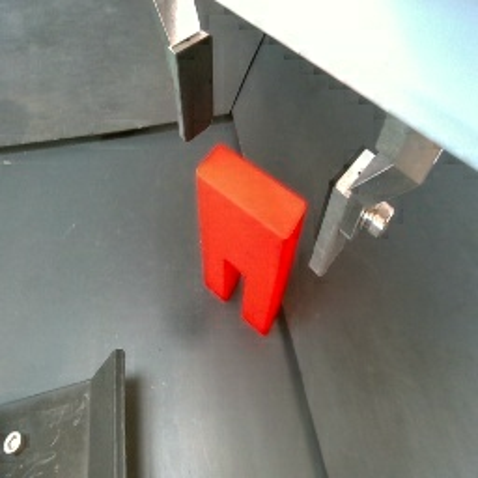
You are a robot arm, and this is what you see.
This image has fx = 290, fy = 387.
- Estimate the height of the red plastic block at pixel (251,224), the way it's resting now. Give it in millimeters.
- 100 mm
